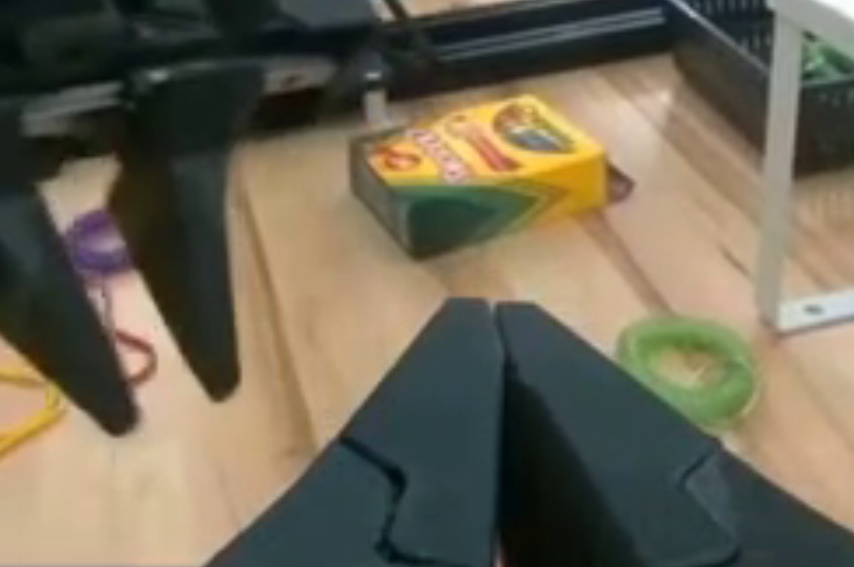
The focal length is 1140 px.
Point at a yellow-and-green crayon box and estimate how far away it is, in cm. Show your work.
Location: (467, 176)
Endpoints: (364, 205), (593, 140)
Apparent span = √((593 − 364)² + (205 − 140)²) = 238 px
Real span ≈ 10.6 cm
Distance = focal length × real span ÷ apparent span = 1140 × 10.6 ÷ 238 = 50.8 cm
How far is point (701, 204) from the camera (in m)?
0.508
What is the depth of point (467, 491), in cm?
6.8
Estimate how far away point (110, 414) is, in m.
0.245
